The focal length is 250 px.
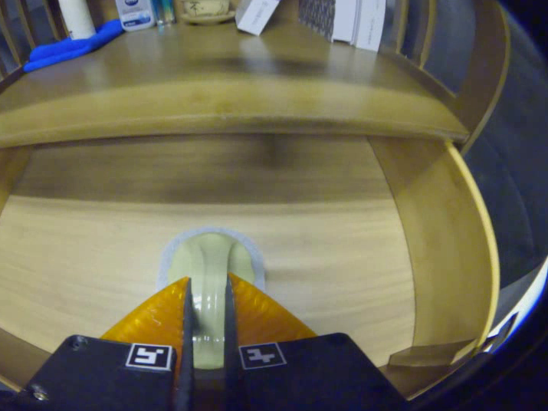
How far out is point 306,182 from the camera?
268 mm

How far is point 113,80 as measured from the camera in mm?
149

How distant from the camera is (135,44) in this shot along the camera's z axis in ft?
0.681

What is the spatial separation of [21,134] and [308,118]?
0.214 m

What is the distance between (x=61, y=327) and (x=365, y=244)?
307mm

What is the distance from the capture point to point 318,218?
0.807ft

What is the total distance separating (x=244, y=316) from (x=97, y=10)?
0.547 meters

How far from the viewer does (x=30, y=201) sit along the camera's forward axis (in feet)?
0.621

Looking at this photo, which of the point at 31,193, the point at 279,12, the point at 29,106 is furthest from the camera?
the point at 279,12

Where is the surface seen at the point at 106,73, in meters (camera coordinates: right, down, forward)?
(-0.148, -0.141, 0.158)

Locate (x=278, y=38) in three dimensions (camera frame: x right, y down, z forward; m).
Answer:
(0.022, -0.226, 0.233)

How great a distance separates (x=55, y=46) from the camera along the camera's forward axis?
0.169 meters

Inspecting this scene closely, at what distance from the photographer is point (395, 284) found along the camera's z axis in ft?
0.713

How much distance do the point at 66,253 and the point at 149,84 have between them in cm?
20.0

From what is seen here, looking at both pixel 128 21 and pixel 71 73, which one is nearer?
pixel 71 73

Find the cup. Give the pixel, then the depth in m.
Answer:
(206, 7), 0.230 m

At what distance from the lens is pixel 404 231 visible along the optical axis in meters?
0.251

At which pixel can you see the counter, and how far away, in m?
(201, 93), 0.142 m

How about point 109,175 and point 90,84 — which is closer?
point 90,84

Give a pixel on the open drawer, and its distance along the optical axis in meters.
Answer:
(79, 261), 0.173 meters
